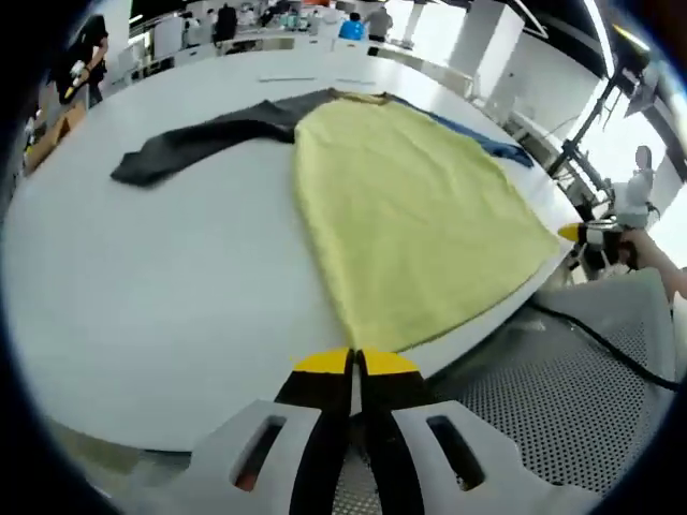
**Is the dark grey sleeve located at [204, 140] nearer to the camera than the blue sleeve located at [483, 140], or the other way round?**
The dark grey sleeve

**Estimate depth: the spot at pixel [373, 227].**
Roughly 18.7 cm

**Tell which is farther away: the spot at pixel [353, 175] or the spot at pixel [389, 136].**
The spot at pixel [389, 136]

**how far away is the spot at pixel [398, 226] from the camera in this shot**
Roughly 19.5 cm

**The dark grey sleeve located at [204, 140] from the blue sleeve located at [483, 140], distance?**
Roughly 52.8 cm

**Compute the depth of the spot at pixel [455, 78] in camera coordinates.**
Roughly 222.4 cm

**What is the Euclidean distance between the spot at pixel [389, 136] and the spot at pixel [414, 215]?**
Roughly 14.6 cm

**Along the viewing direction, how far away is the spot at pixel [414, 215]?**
Roughly 20.7 cm

